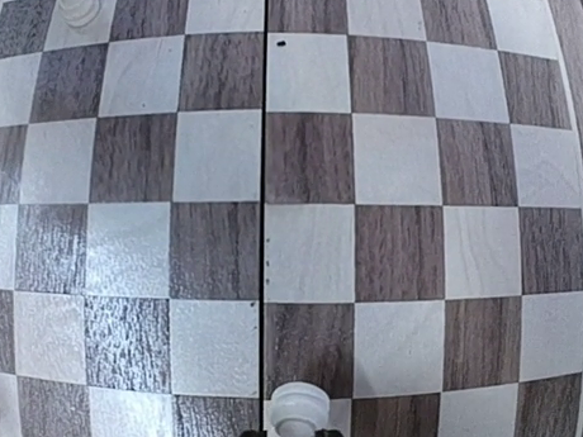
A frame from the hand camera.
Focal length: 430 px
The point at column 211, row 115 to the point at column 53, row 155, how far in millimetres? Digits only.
58
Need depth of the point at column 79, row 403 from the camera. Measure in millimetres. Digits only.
123
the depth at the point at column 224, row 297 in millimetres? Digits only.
129
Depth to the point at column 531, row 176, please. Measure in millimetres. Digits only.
138
